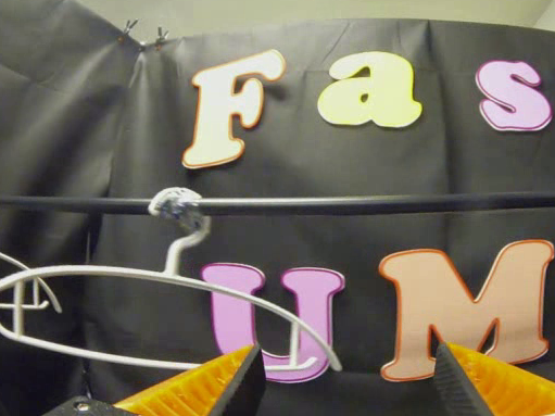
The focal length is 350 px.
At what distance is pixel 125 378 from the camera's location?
67.2 cm

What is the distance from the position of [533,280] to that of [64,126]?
1083mm

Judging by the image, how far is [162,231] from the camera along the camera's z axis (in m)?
0.775

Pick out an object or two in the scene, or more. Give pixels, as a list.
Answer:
- black rail (328,204)

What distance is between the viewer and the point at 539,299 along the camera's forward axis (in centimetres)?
46.8

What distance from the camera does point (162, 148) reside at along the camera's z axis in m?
0.879

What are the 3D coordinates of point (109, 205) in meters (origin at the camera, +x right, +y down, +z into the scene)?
(-0.172, 0.000, 0.324)

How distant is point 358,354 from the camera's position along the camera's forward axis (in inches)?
22.03

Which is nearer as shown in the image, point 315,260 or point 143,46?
point 315,260

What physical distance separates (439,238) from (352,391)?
359 millimetres

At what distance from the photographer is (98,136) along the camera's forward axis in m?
0.846

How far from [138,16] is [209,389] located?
8.943 ft

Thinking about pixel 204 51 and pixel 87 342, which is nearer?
pixel 87 342

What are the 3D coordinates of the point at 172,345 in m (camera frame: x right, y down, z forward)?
(-0.236, 0.329, 0.667)

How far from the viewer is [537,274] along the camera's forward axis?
1.570ft

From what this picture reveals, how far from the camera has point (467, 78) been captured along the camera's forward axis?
2.163 feet

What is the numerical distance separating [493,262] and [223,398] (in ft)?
1.867

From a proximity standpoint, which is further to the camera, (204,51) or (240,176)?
(204,51)
